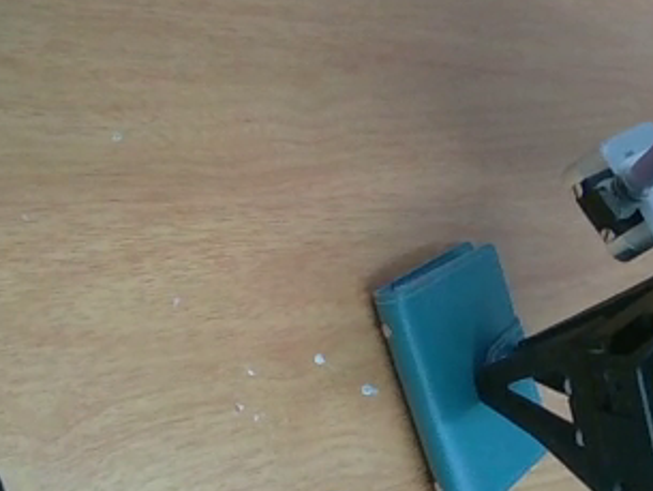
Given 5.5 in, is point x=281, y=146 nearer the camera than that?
No
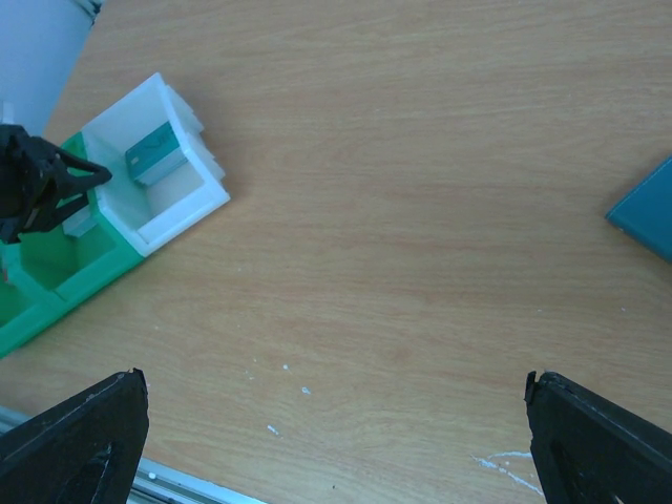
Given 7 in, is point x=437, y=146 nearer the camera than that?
No
